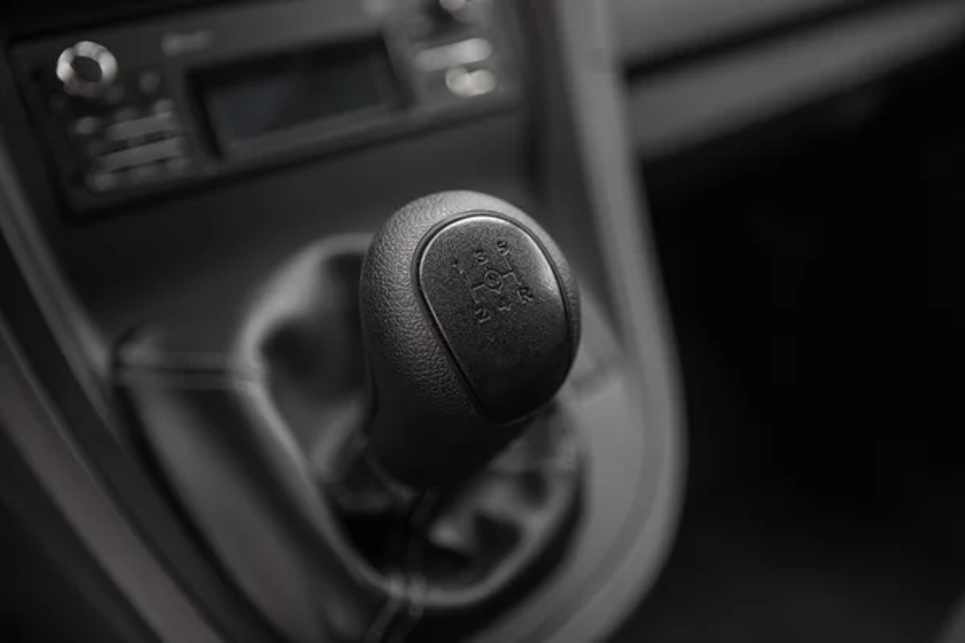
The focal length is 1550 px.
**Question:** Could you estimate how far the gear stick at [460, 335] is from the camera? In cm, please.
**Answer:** The camera is 44.3 centimeters from the gear stick at [460, 335].

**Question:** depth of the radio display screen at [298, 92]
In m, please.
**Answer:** The depth is 0.607 meters.

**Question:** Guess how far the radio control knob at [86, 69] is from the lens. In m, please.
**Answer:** 0.549 meters.

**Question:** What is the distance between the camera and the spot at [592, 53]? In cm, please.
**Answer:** Estimated at 69.7 centimeters.

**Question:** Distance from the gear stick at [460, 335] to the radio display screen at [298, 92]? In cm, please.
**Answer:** Somewhere around 20.0 centimeters.

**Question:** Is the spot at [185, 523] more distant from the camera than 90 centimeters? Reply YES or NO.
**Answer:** NO

